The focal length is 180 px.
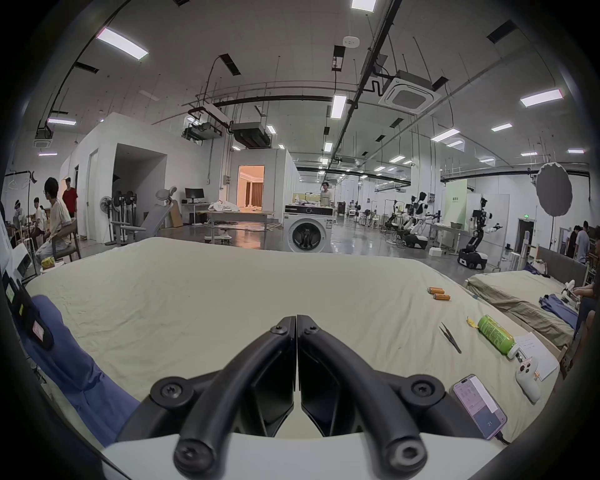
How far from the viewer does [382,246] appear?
4.305 metres

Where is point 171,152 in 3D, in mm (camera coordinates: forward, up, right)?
(4273, 2845, -4127)

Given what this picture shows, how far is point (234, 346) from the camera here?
318mm

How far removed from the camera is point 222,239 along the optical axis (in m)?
3.309

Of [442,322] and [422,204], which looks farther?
[422,204]

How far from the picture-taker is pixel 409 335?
353 mm

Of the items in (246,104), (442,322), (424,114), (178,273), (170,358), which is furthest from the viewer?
(246,104)

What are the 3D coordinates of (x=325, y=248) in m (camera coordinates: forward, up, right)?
(2.171, -0.099, 0.317)

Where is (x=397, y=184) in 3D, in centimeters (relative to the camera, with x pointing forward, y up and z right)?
(721.5, 259.1, 455.4)

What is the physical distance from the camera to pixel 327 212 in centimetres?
208.4

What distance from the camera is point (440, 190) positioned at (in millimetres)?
5486

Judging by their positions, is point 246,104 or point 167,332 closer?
point 167,332

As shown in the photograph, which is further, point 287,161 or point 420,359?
point 287,161

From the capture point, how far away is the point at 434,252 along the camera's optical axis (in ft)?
11.326

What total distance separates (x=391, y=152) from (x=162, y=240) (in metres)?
9.185

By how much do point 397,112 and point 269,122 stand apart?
5.855 m

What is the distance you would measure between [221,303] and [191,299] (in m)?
0.103

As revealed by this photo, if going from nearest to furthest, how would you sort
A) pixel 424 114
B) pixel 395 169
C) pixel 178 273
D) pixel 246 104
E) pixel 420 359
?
pixel 420 359 < pixel 178 273 < pixel 424 114 < pixel 246 104 < pixel 395 169

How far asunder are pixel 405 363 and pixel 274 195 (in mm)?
7057

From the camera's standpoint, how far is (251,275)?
69.1cm

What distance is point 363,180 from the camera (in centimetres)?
744.6

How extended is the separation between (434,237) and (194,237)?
7.882 metres

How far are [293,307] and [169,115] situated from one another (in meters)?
8.781
